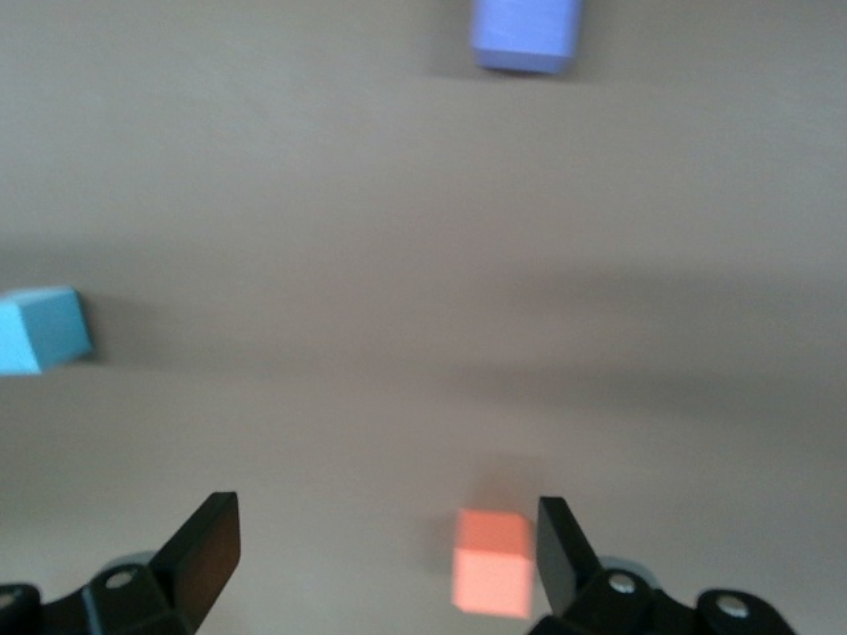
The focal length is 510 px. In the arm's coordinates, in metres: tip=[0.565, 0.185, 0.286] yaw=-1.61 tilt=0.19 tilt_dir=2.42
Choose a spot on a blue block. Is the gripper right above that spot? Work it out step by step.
Blue block: at (43, 330)
Going straight down, the gripper lands at: (450, 304)
Offset right in the picture ≈ -0.345 m
Offset up in the picture ≈ -0.017 m
Picture right, in the arm's axes = (cos(yaw), sin(yaw)) = (cos(-1.61), sin(-1.61)) = (-0.039, -0.999)
Picture up, in the arm's axes = (-sin(yaw), cos(yaw)) = (0.999, -0.039)
Move = offset right · picture right + offset up · picture up = -0.345 · (-0.039, -0.999) + (-0.017) · (0.999, -0.039) = (-0.004, 0.345) m
New position = tip + move = (0.565, 0.185) + (-0.004, 0.345) = (0.561, 0.530) m
Distance to move = √((-0.004)² + 0.345²) = 0.345 m
Lined up (within 0.02 m)? 0.345 ≥ 0.02, so no
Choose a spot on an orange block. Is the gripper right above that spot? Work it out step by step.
Orange block: at (492, 562)
Going straight down, the gripper lands at: (450, 304)
Offset right in the picture ≈ 0.040 m
Offset up in the picture ≈ -0.217 m
Picture right, in the arm's axes = (cos(yaw), sin(yaw)) = (cos(-1.61), sin(-1.61)) = (-0.039, -0.999)
Picture up, in the arm's axes = (-sin(yaw), cos(yaw)) = (0.999, -0.039)
Move = offset right · picture right + offset up · picture up = 0.040 · (-0.039, -0.999) + (-0.217) · (0.999, -0.039) = (-0.218, -0.031) m
New position = tip + move = (0.565, 0.185) + (-0.218, -0.031) = (0.347, 0.154) m
Distance to move = √((-0.218)² + (-0.031)²) = 0.220 m
Lined up (within 0.02 m)? 0.220 ≥ 0.02, so no
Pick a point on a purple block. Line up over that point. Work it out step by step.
Purple block: at (526, 35)
Going straight down, the gripper lands at: (450, 304)
Offset right in the picture ≈ 0.052 m
Offset up in the picture ≈ 0.189 m
Picture right, in the arm's axes = (cos(yaw), sin(yaw)) = (cos(-1.61), sin(-1.61)) = (-0.039, -0.999)
Picture up, in the arm's axes = (-sin(yaw), cos(yaw)) = (0.999, -0.039)
Move = offset right · picture right + offset up · picture up = 0.052 · (-0.039, -0.999) + 0.189 · (0.999, -0.039) = (0.187, -0.059) m
New position = tip + move = (0.565, 0.185) + (0.187, -0.059) = (0.752, 0.126) m
Distance to move = √(0.187² + (-0.059)²) = 0.196 m
Lined up to begin with (within 0.02 m)? 0.196 ≥ 0.02, so no
